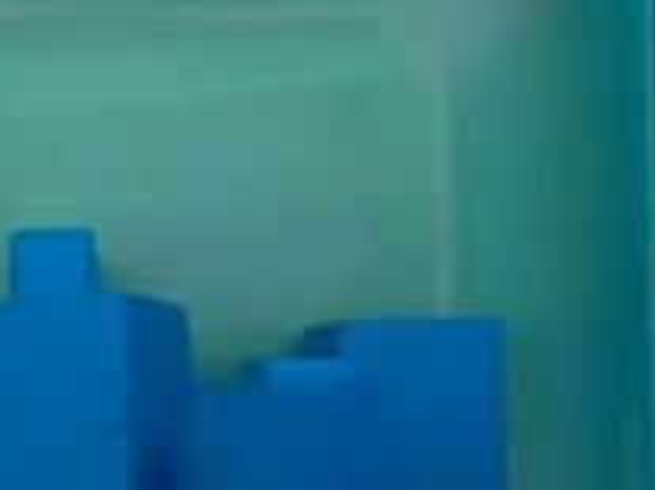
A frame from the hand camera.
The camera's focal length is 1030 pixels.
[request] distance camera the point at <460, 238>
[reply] 22.4 centimeters.
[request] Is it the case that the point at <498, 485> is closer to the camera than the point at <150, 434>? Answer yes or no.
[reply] No.
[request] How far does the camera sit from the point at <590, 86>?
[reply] 18.4 centimeters.
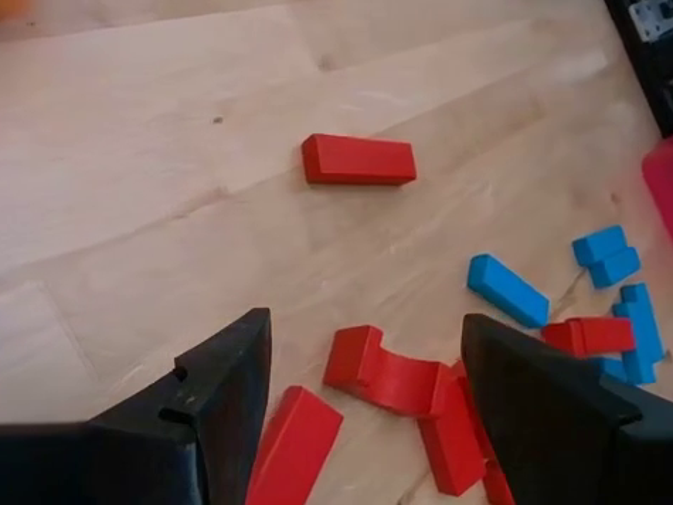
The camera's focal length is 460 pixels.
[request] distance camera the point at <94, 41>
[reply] 21.1 centimeters.
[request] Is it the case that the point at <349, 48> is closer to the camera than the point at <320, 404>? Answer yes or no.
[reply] No.
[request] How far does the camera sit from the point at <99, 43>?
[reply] 21.3 centimeters.
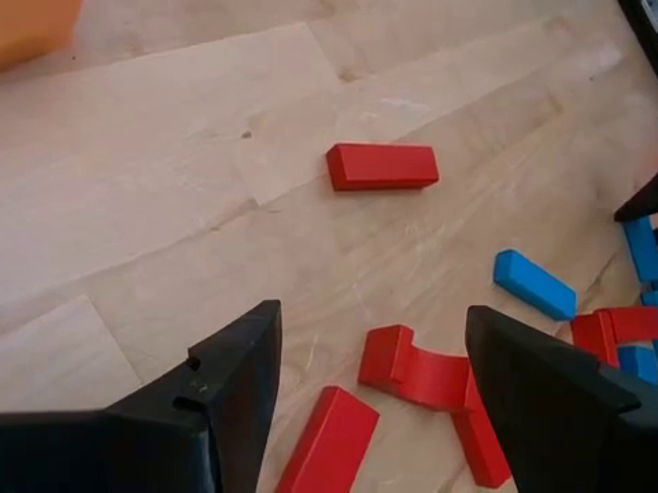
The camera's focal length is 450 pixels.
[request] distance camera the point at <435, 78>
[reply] 34.6 centimeters.
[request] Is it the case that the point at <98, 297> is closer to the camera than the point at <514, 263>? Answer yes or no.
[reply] Yes.
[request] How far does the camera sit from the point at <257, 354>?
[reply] 8.1 centimeters.
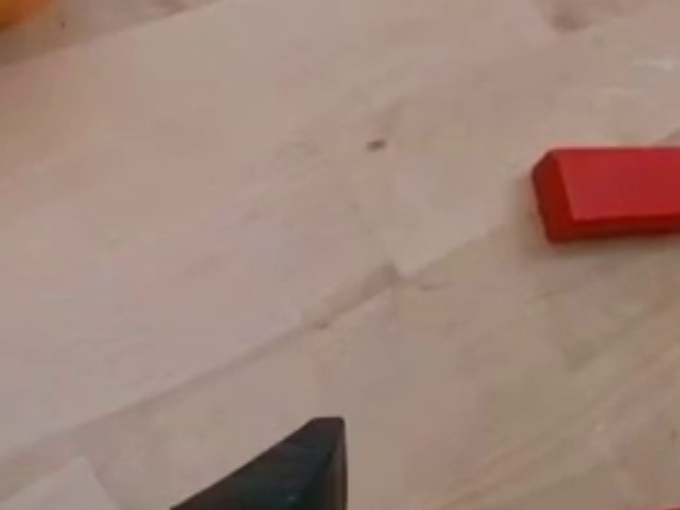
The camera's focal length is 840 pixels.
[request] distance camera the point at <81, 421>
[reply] 19.6 centimeters.
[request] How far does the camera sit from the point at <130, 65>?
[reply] 23.4 centimeters.
